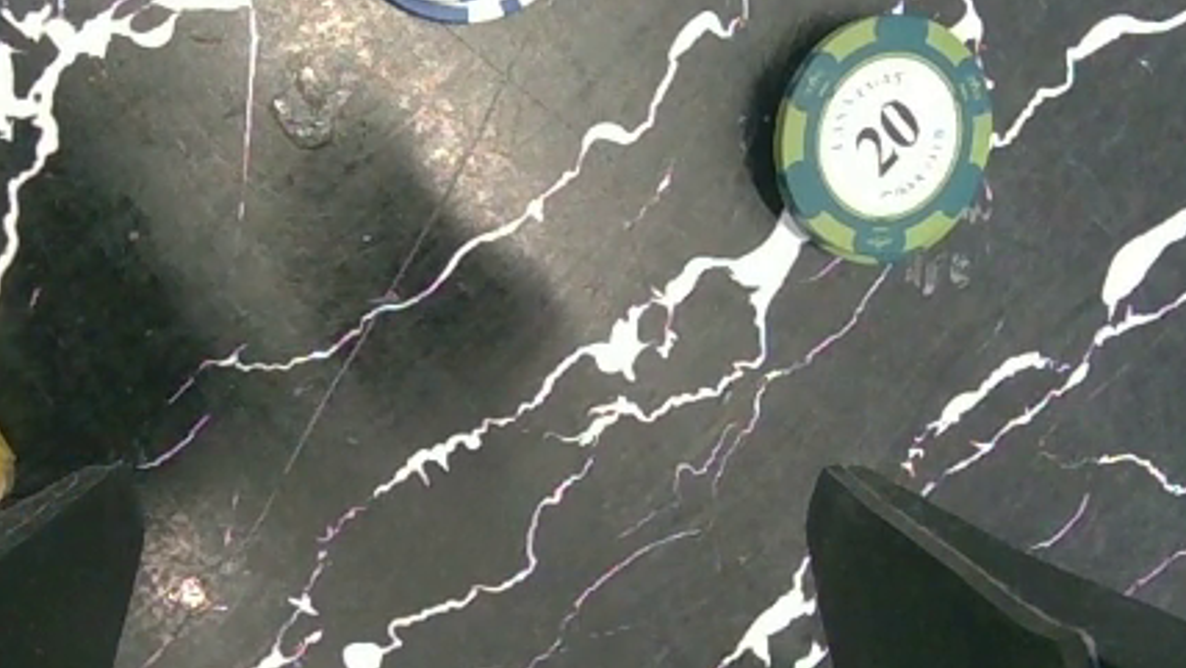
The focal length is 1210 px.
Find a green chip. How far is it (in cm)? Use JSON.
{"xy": [888, 92], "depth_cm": 19.7}
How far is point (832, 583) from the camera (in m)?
0.14
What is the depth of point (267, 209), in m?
0.18
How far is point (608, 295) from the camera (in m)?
0.20
